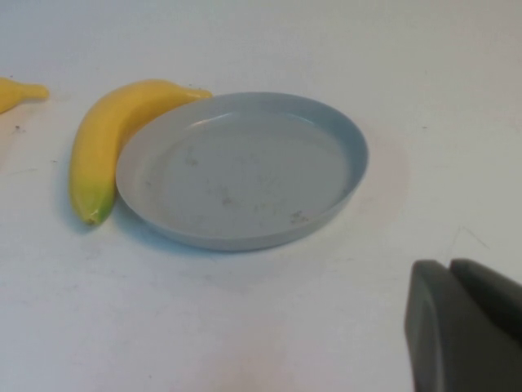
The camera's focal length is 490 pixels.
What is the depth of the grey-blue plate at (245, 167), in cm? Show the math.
True span ≈ 17.9 cm
Edges: (117, 185), (367, 158)
Span in the image = sqrt((367 - 117)^2 + (185 - 158)^2) = 251 px
Distance from the camera = focal length * true span / span in the image = 490 * 17.9 / 251 = 34.9 cm
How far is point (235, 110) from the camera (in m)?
0.430
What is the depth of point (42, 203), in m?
0.357
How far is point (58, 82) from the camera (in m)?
0.506
